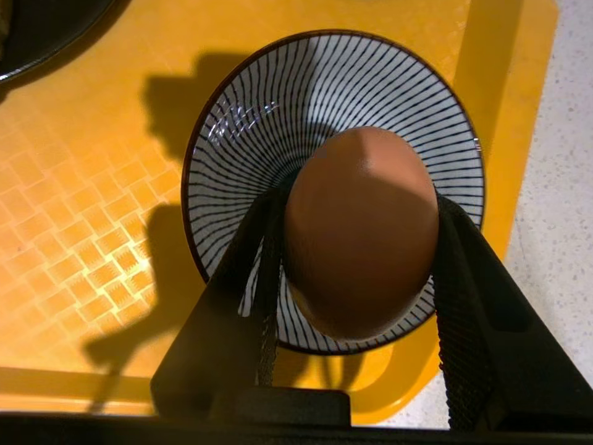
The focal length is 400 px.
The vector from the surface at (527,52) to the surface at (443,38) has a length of 43 mm.
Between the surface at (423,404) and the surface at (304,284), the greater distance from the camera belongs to the surface at (423,404).
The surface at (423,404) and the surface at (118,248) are 179 mm apart.
